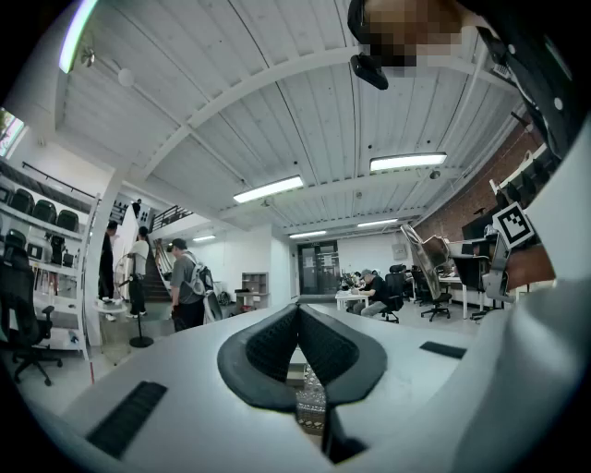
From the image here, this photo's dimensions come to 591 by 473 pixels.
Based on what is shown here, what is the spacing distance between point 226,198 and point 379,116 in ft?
10.503

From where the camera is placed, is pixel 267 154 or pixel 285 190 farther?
pixel 285 190

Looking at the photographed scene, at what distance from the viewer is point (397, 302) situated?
6.617 feet

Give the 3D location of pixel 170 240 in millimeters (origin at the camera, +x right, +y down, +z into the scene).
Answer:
(-5513, 230, 4880)

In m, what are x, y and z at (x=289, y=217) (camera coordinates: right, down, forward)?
(-0.204, -0.544, 4.191)

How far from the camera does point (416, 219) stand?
4.136 metres

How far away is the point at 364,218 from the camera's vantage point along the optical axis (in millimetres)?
4218

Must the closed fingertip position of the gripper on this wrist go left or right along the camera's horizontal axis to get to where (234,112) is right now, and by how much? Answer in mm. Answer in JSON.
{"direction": "left", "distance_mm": 723}

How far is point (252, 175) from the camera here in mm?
2346

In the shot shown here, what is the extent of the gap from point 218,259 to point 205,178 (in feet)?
10.809

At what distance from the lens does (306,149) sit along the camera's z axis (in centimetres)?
185.7

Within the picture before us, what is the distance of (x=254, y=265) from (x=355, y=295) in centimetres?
298.4

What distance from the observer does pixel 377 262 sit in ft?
15.981

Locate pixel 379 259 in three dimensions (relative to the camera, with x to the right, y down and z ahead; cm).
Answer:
(319.7, 91.8, 487.8)

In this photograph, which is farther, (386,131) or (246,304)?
(246,304)

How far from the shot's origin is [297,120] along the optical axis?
1414 mm

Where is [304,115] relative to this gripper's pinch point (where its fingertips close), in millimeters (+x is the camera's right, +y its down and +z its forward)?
(88, -1479, 1247)

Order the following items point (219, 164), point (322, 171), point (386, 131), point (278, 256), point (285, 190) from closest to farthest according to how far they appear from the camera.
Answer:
point (386, 131)
point (219, 164)
point (322, 171)
point (285, 190)
point (278, 256)

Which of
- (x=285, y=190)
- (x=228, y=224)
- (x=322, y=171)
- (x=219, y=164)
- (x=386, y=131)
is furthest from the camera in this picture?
(x=228, y=224)

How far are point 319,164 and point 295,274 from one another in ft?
14.619

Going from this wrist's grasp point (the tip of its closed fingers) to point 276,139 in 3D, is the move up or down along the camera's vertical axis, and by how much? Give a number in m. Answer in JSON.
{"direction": "up", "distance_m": 1.355}

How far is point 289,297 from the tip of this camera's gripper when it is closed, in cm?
520.0

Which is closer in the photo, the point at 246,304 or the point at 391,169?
the point at 391,169

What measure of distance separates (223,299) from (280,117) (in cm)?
472.3

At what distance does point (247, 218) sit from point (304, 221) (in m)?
1.780

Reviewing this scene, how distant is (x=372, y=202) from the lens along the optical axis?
346.9 centimetres

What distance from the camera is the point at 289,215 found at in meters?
4.072
